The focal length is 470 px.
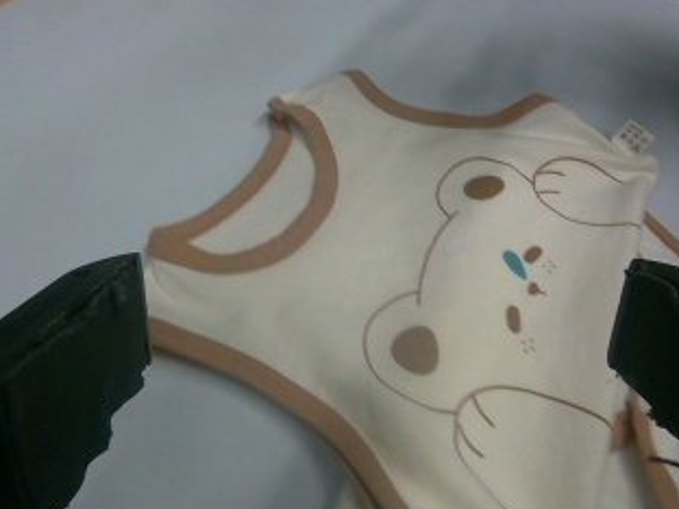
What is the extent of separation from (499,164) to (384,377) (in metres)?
0.15

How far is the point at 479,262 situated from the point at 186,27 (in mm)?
258

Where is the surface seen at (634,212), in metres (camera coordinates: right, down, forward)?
(0.171, -0.025, 0.274)

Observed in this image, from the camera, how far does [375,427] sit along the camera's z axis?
0.19 m

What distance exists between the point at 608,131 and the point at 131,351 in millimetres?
334

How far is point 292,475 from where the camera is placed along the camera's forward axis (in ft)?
0.59

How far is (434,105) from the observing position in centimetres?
31.0

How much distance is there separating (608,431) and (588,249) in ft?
0.32

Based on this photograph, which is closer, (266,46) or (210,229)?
(210,229)

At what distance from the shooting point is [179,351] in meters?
0.20

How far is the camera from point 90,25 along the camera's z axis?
32.0 cm

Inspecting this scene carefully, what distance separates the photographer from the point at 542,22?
38.4 cm

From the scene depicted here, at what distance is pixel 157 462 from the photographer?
0.585 feet

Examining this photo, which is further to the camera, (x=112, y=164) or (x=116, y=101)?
(x=116, y=101)

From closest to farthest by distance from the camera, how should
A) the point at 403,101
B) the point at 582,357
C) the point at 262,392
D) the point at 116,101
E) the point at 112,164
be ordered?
the point at 262,392 < the point at 582,357 < the point at 112,164 < the point at 116,101 < the point at 403,101

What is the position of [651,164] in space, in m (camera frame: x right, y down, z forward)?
(0.199, -0.058, 0.301)

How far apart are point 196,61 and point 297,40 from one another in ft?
0.24

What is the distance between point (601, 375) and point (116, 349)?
0.698ft

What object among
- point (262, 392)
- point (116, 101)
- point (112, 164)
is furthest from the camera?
point (116, 101)

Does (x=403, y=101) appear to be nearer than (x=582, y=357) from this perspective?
No

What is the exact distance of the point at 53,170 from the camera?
0.25m

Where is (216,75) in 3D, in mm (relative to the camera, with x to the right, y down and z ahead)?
(-80, -116, 305)

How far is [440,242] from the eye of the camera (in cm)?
24.8
